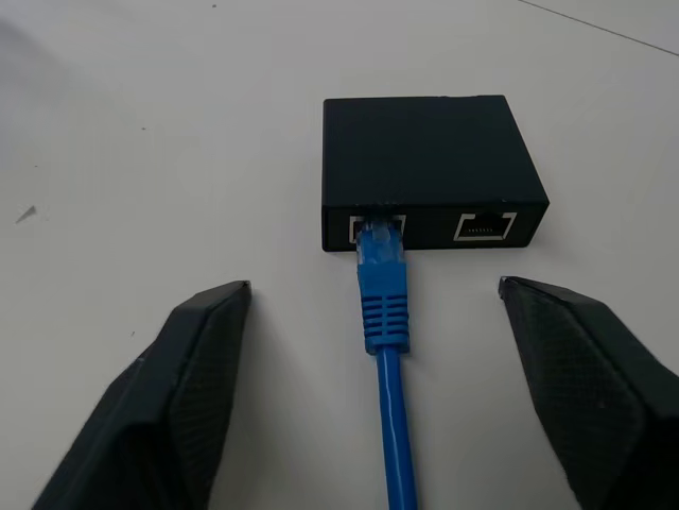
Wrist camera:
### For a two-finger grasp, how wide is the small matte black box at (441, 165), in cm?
5cm

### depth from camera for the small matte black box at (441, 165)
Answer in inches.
4in

